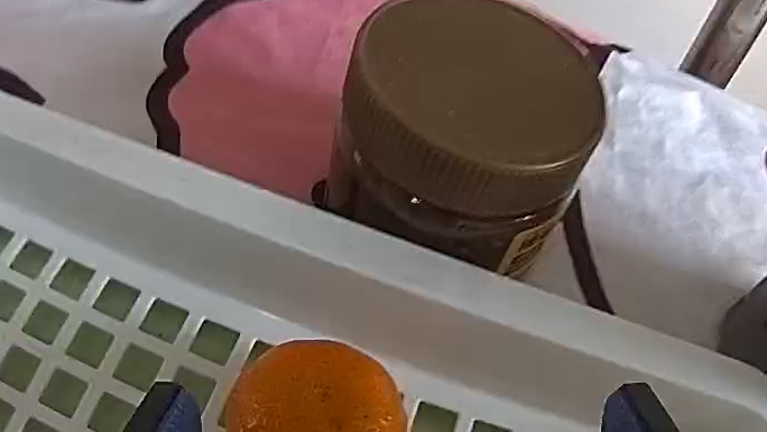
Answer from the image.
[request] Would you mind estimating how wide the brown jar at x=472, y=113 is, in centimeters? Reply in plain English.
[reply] The real-world width of the brown jar at x=472, y=113 is close to 6.3 centimeters.
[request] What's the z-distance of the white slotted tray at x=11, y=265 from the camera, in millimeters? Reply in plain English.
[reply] From the lens, the white slotted tray at x=11, y=265 is about 179 millimeters away.
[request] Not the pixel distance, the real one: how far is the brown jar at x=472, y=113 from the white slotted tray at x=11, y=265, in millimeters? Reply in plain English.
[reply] A straight line from the brown jar at x=472, y=113 to the white slotted tray at x=11, y=265 would be 137 millimeters long.
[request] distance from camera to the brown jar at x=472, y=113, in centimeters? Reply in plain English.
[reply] The camera sees the brown jar at x=472, y=113 at a depth of 16.6 centimeters.
